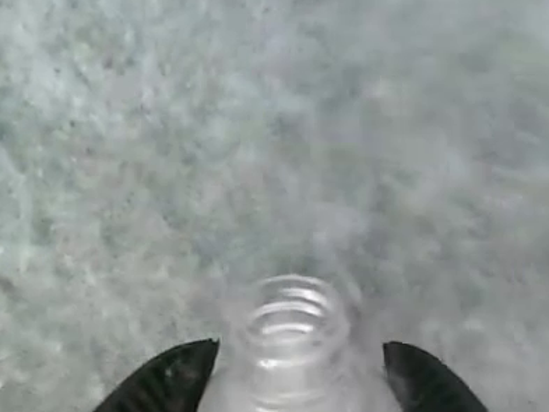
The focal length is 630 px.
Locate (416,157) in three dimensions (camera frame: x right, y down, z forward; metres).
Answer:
(0.027, -0.009, 0.120)

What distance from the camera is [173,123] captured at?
12.4cm

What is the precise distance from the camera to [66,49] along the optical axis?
0.122 m

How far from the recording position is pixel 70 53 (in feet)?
0.400

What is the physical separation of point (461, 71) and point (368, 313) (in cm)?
5.4

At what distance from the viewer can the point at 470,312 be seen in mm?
132

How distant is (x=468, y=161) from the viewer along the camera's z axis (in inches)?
4.69

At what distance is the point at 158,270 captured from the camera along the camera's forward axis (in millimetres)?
137

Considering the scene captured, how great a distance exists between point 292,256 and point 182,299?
27mm

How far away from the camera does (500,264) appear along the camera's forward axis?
0.127 m

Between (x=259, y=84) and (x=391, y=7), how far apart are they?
27mm

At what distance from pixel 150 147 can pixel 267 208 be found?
26 mm

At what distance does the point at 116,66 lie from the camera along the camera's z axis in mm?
122

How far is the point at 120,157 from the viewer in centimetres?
12.8

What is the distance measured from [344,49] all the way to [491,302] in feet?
0.199

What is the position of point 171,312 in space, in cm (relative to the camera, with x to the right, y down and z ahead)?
(-2.3, 2.4, 14.1)

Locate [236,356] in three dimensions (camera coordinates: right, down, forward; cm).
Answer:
(-0.8, 3.2, 13.3)
